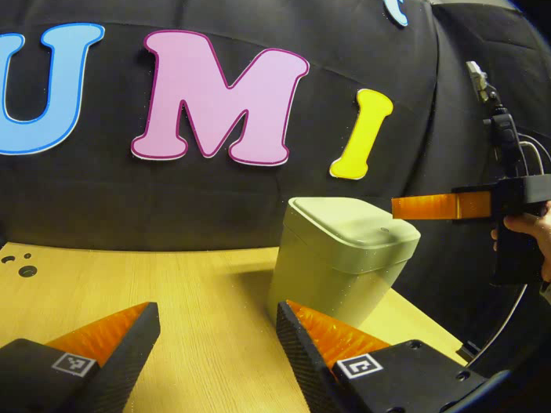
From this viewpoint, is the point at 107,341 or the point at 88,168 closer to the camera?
the point at 107,341

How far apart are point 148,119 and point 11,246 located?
0.586m

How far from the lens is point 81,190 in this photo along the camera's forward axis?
16.03 inches

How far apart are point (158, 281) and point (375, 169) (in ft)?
2.340

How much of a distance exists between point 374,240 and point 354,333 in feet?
0.761

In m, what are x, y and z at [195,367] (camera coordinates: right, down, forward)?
(-0.113, 0.315, 0.330)

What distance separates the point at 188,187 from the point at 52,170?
0.992ft

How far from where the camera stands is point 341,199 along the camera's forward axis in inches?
20.02

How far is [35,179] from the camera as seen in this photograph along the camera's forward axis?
0.335 metres

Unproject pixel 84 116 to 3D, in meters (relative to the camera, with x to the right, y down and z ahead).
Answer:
(-0.339, -0.190, 0.332)

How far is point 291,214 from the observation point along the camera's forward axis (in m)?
0.441

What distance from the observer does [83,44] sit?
0.835 ft

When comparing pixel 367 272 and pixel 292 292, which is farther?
pixel 292 292

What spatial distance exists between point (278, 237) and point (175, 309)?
37.5 centimetres

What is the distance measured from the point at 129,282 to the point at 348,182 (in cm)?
65.0

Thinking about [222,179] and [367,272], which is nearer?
[367,272]

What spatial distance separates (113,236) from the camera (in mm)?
509

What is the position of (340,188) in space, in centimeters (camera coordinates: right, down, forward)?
(19.0, -5.6, 70.9)

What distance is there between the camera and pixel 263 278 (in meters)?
0.629

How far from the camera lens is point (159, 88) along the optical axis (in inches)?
14.89

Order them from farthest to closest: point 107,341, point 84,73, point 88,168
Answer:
point 88,168 → point 84,73 → point 107,341

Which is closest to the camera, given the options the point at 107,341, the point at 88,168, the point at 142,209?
the point at 107,341

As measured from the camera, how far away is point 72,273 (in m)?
0.430
